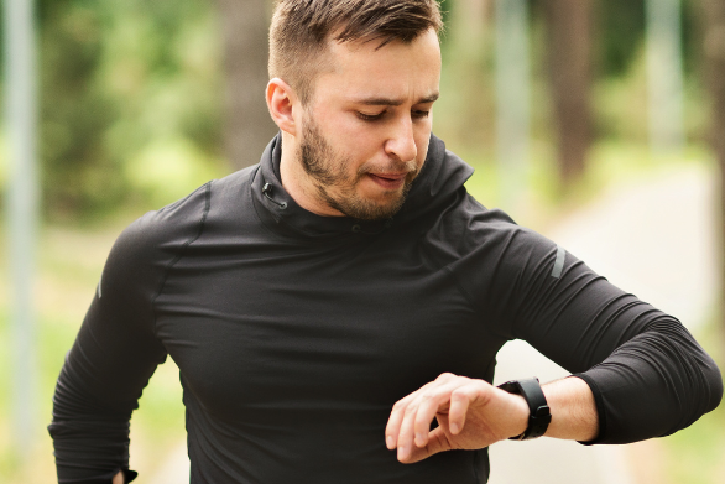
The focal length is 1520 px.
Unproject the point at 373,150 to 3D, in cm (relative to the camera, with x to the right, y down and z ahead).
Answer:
(2, -15, 256)

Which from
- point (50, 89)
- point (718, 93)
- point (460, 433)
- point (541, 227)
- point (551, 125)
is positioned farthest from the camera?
point (551, 125)

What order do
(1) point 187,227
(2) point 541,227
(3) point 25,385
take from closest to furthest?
(1) point 187,227, (3) point 25,385, (2) point 541,227

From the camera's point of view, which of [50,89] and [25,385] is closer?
[25,385]

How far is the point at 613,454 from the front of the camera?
42.0 ft

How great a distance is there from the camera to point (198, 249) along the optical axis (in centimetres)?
277

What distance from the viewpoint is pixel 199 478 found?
280 cm

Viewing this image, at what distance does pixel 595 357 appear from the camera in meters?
2.57

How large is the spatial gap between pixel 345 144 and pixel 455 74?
32137 millimetres

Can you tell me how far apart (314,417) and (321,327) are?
0.51 ft

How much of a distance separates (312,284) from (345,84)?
351 millimetres

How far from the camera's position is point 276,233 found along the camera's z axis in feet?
8.90

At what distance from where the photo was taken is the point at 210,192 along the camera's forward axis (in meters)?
2.86

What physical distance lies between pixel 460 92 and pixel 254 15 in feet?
72.2

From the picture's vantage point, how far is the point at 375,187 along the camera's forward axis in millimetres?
2583

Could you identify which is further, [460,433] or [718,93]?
[718,93]

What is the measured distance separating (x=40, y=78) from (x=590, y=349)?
68.2 feet

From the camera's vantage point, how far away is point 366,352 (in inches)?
101

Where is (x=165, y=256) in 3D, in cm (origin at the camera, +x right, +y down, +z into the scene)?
(-36, 3, 278)

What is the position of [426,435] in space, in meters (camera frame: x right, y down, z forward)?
(0.10, 0.29, 2.26)

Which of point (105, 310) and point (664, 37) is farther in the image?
point (664, 37)

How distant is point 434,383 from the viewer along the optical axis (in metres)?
2.31

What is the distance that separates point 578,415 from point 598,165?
3547cm
